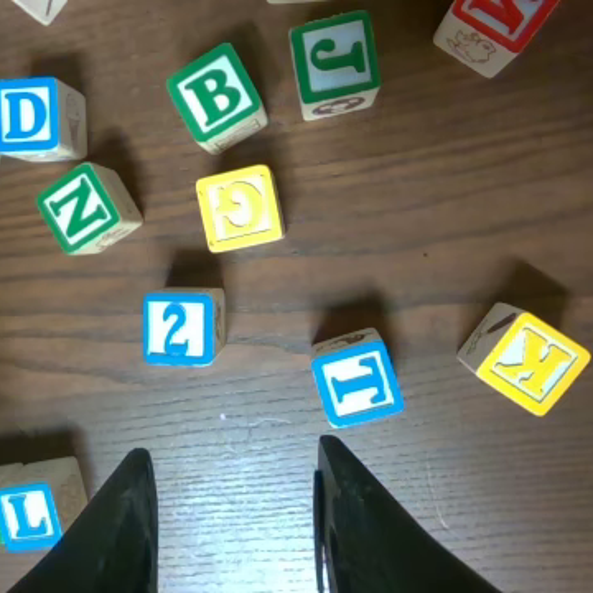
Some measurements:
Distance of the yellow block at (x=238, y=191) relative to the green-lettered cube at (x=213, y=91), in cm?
I get 4 centimetres.

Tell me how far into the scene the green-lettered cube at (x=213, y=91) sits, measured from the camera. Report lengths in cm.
21 centimetres.

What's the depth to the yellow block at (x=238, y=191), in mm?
Close to 211 millimetres.

